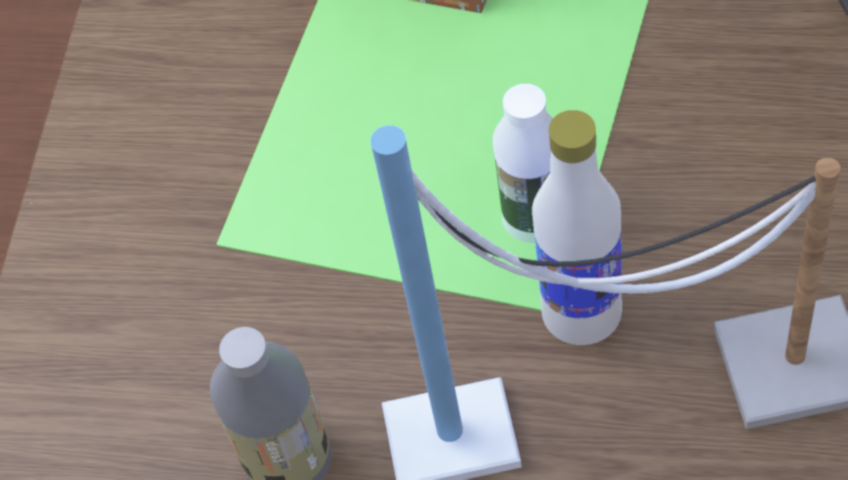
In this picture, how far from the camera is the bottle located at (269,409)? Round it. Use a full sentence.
The bottle located at (269,409) has a depth from the camera of 1.1 meters.
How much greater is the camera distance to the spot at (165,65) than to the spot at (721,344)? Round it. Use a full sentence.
The range offset of the spot at (165,65) beyond the spot at (721,344) is 0.2 meters.
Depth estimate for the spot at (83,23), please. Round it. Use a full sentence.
The range from the camera to the spot at (83,23) is 1.4 meters.
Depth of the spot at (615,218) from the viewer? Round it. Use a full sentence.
Seen from the camera, the spot at (615,218) lies at a depth of 1.1 meters.
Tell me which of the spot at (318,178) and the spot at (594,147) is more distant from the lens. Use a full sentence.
As for the spot at (318,178) and the spot at (594,147), the farther away is the spot at (318,178).
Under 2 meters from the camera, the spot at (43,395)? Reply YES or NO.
YES
